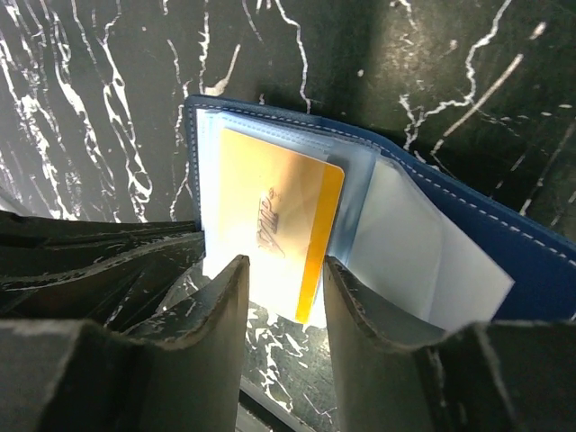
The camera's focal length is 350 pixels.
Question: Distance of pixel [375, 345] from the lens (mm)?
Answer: 60 mm

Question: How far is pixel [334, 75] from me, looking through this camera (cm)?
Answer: 12.6 cm

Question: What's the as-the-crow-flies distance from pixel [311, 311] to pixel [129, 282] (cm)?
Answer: 8.4 cm

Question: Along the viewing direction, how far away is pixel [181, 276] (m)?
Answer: 0.177 m

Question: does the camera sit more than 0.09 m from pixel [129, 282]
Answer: yes

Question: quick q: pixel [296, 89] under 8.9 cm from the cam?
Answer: no

